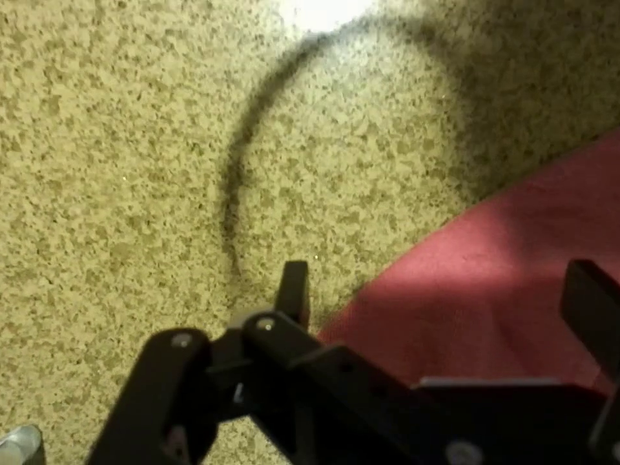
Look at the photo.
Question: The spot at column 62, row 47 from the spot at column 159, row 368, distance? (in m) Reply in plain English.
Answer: The actual distance between the spot at column 62, row 47 and the spot at column 159, row 368 is close to 0.274 m.

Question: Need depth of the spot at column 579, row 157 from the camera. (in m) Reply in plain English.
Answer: The spot at column 579, row 157 is at a depth of 0.264 m.

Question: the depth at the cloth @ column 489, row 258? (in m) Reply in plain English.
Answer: From where the picture was taken, the cloth @ column 489, row 258 is about 0.282 m away.

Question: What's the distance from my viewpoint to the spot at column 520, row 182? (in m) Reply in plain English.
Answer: The distance from the camera to the spot at column 520, row 182 comes out to 0.272 m.

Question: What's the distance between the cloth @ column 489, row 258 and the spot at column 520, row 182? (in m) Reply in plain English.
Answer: Going straight from the cloth @ column 489, row 258 to the spot at column 520, row 182 covers 0.049 m.

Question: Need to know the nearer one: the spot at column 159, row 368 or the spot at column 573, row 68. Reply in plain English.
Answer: Comparing how far the spot at column 159, row 368 and the spot at column 573, row 68 are from the camera, the nearer is the spot at column 159, row 368.

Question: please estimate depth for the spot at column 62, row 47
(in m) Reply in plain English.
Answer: The spot at column 62, row 47 is at a depth of 0.303 m.

